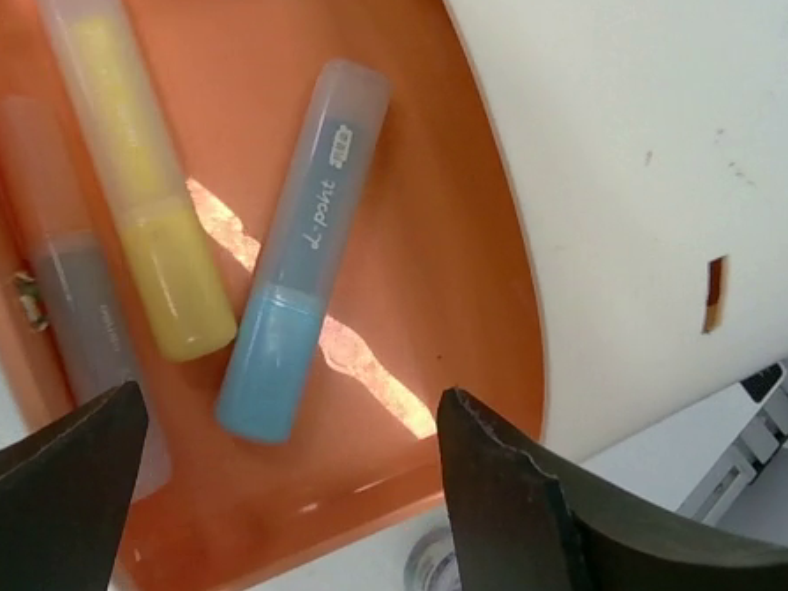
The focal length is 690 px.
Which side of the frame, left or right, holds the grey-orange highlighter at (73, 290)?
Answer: left
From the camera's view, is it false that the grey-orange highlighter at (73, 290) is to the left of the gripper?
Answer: no
